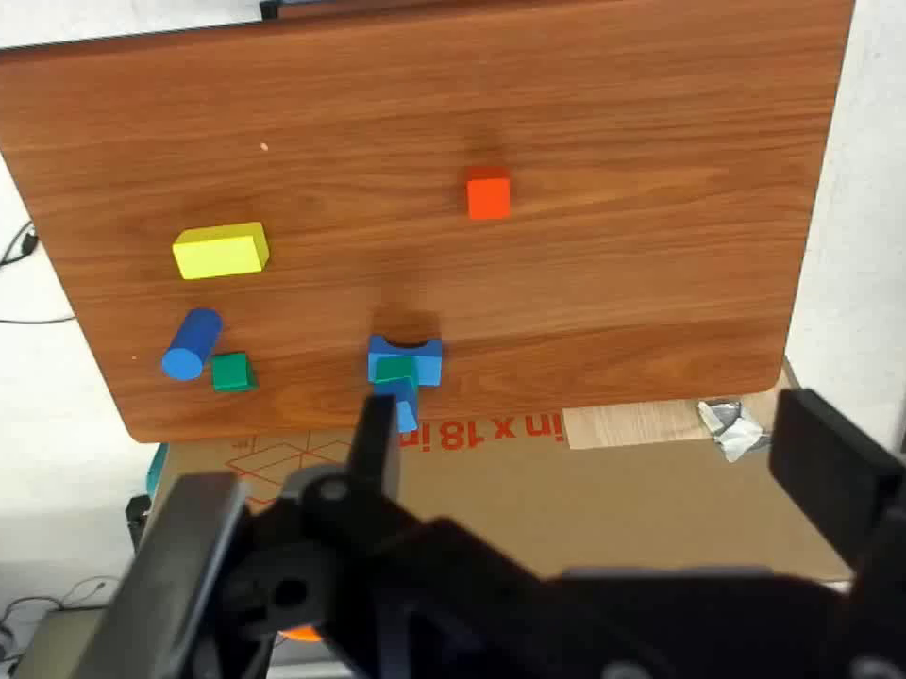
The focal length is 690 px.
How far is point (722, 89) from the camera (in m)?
0.479
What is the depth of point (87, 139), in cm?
48.9
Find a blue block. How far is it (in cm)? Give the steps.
Pixel: (192, 345)
Edges: (175, 378), (209, 309)
Size in the image = sqrt((209 - 175)**2 + (378 - 309)**2) = 77 px
Actual size ~ 6.3 cm
Distance from the camera = focal length * actual size / size in the image = 690 * 6.3 / 77 = 56.5 cm
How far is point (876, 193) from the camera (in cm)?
129.9
